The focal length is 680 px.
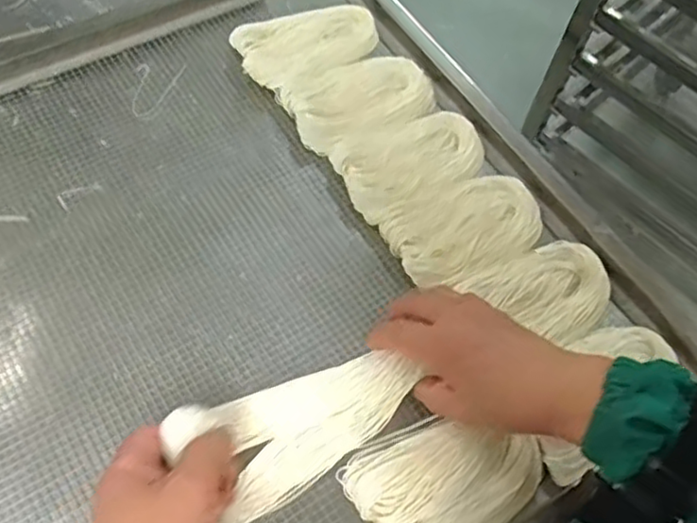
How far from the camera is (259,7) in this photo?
71.5 cm

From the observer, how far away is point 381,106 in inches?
24.71

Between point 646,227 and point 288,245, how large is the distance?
33.27 inches

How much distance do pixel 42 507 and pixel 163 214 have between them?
243 millimetres

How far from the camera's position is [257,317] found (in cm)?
54.3

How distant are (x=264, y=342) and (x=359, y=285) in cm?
9.2

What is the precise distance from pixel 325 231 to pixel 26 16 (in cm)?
38.1

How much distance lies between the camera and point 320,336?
1.769 feet

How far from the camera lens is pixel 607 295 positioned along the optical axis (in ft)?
1.86

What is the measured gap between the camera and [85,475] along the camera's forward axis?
0.48 m

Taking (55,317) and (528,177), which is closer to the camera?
(55,317)

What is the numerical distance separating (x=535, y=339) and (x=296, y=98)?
317 millimetres

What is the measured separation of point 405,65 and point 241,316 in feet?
0.97

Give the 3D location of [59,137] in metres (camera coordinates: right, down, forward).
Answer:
(-0.258, -0.111, 0.609)

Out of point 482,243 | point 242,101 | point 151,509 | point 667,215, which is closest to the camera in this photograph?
point 151,509

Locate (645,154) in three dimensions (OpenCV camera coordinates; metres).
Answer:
(0.465, -0.168, 1.063)

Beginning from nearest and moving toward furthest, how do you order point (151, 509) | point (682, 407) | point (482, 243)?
point (151, 509) < point (682, 407) < point (482, 243)

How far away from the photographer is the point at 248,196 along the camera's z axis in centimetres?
60.3

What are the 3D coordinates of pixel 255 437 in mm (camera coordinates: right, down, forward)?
(-66, 125, 484)

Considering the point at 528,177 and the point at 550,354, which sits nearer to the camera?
the point at 550,354

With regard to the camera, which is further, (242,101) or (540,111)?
(540,111)

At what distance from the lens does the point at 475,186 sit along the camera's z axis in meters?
0.60

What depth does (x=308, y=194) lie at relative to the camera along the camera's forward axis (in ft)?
1.99
